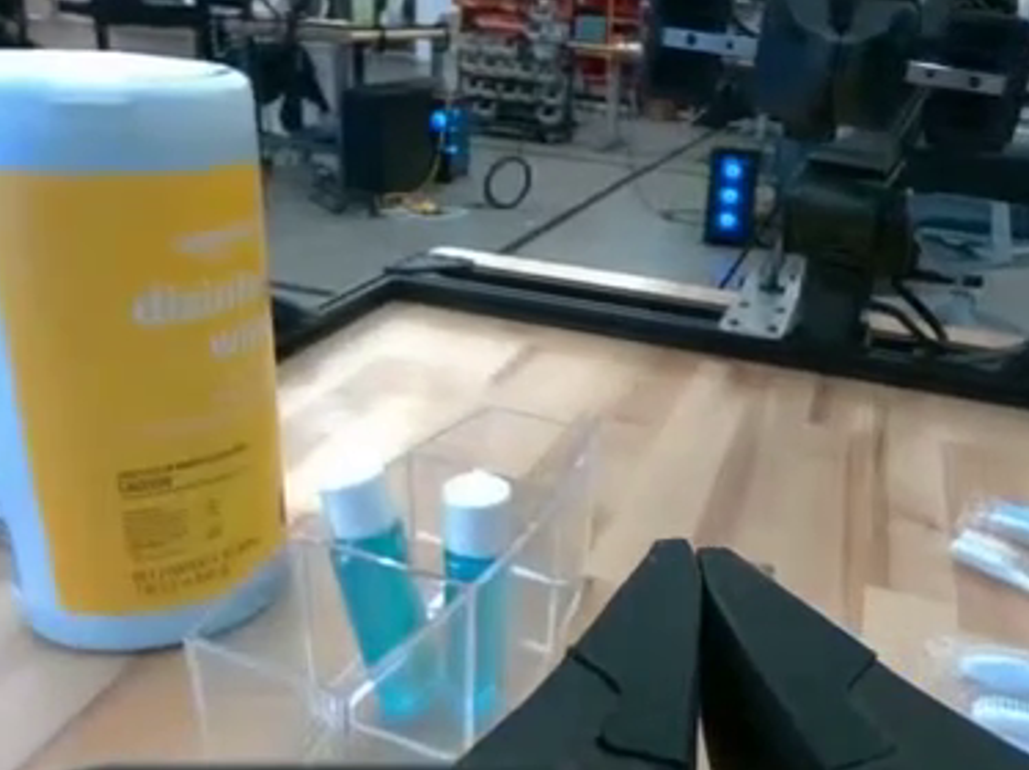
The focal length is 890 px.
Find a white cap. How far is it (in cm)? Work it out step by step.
Position in the image: (474, 496)
Endpoints: (478, 471), (478, 556)
Apparent size = 556 − 471 = 85 px
Actual size ≈ 3.1 cm
Depth = focal length × actual size ÷ apparent size = 890 × 3.1 ÷ 85 = 32.5 cm
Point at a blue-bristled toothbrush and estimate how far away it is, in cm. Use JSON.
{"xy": [1019, 523], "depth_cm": 49.3}
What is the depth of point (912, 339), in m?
0.713
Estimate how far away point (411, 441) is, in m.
0.546
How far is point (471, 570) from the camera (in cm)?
30.9
